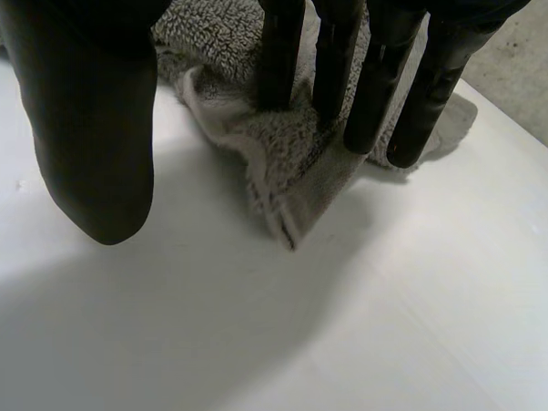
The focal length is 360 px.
The photo places point 510,33 at a depth of 53.5 centimetres.
The photo places point 493,306 at a depth of 17.7 centimetres.
The photo places point 362,397 at a depth of 11.4 centimetres.
The photo places point 526,131 at a depth of 55.1 centimetres.
The photo places point 319,287 at a depth of 13.3 centimetres.
